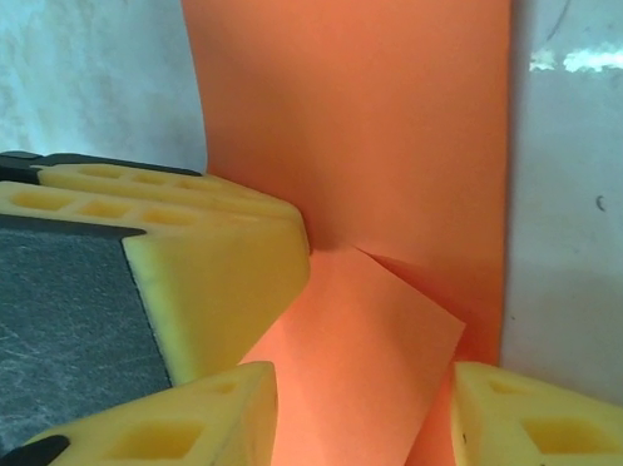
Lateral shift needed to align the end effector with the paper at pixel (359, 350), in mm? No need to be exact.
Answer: 1 millimetre to the left.
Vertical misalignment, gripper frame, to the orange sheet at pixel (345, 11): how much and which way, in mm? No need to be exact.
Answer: 63 millimetres up.
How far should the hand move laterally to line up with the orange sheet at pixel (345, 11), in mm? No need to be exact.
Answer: 4 millimetres to the left.
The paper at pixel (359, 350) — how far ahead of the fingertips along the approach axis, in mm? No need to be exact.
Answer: 22 millimetres.
